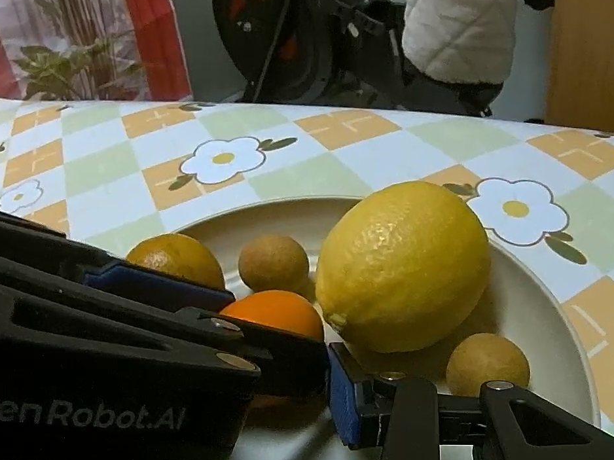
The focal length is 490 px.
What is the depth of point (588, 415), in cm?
11.4
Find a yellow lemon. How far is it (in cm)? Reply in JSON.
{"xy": [403, 265], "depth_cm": 14.4}
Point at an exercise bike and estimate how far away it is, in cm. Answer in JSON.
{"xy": [305, 26], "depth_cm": 106.9}
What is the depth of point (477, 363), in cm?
13.8
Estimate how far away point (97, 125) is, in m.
0.40
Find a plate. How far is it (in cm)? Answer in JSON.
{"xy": [290, 445], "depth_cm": 15.3}
